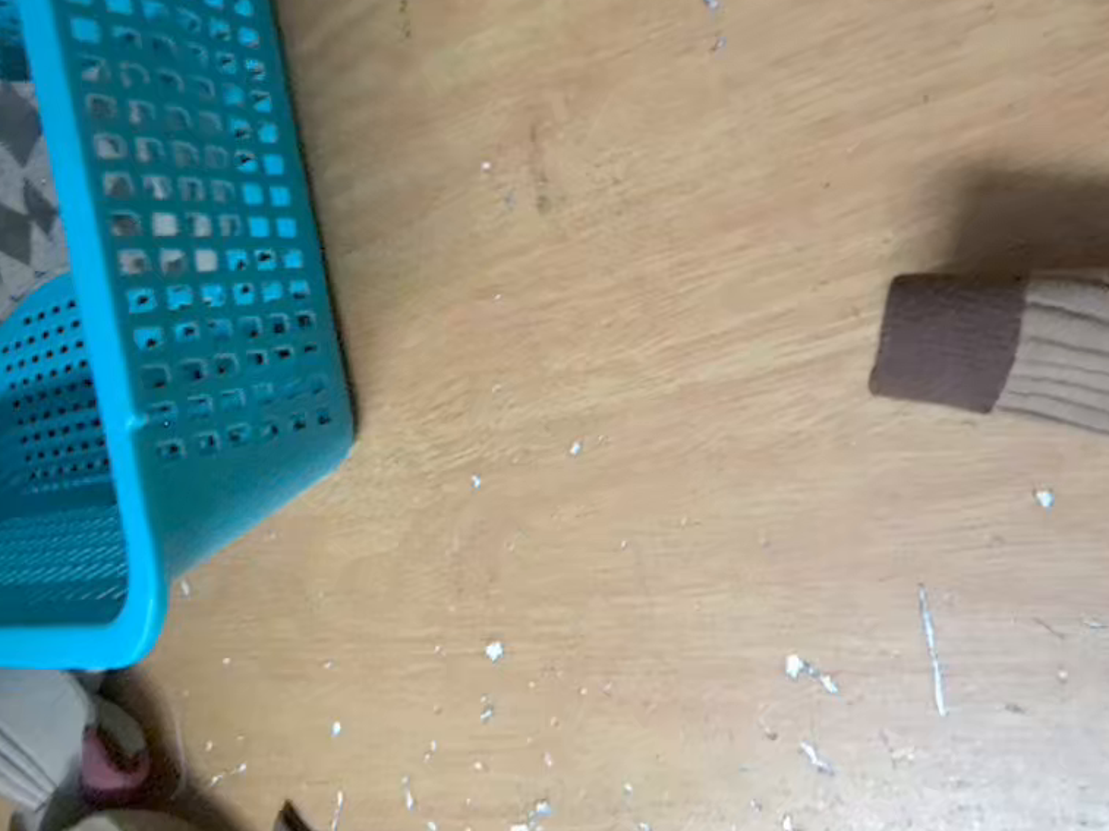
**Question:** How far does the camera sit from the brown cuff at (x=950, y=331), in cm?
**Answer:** Approx. 21.1cm

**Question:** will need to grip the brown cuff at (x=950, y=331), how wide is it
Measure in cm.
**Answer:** Approx. 2.8cm

